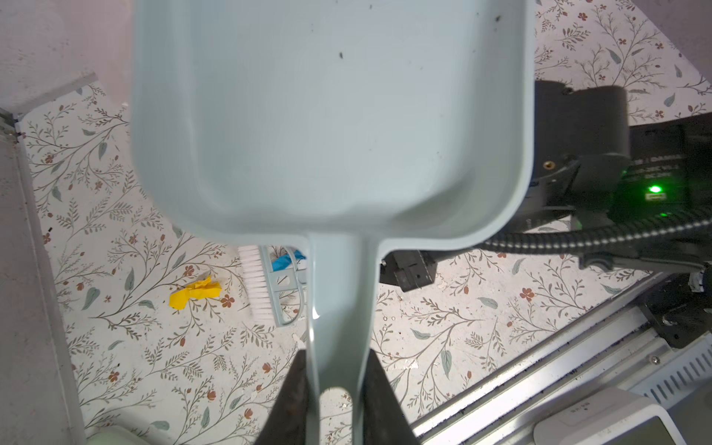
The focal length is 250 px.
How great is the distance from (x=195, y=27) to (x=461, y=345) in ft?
1.357

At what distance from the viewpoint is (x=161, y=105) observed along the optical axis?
0.262 ft

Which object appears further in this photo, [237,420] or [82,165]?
[82,165]

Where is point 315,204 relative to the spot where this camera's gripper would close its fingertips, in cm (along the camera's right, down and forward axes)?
(-0.7, -5.7, 0.4)

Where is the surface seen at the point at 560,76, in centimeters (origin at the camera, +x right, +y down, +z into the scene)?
(39.6, -23.8, 43.7)

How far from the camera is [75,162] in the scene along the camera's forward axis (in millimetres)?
433

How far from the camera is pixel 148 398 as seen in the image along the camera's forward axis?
34.8 centimetres

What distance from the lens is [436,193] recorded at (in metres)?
0.099

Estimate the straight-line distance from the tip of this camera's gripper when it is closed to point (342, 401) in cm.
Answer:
30.3

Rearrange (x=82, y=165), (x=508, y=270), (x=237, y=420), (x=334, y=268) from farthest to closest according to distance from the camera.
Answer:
(x=82, y=165) → (x=508, y=270) → (x=237, y=420) → (x=334, y=268)

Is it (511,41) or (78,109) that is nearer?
(511,41)

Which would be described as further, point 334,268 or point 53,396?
point 53,396

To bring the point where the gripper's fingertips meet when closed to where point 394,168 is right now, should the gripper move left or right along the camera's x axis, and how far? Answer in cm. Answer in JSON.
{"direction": "right", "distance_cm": 2.5}

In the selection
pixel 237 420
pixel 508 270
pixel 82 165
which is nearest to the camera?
pixel 237 420

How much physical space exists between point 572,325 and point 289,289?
0.407 m

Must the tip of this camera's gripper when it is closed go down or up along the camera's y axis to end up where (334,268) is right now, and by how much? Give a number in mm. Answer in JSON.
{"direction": "up", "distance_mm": 37}

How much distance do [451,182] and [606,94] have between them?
4.03 inches

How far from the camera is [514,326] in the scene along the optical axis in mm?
352

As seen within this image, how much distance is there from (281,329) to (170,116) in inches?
13.03

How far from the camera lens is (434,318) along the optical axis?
1.174ft

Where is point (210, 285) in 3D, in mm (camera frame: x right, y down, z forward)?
(-183, 88, 368)

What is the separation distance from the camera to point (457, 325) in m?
0.355

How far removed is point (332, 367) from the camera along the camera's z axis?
0.079 meters

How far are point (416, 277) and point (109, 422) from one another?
0.456 meters

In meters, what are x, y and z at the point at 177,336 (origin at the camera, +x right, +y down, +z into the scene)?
(-0.228, 0.157, 0.364)

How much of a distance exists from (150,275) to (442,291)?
0.443m

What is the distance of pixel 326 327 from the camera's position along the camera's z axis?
7.9 centimetres
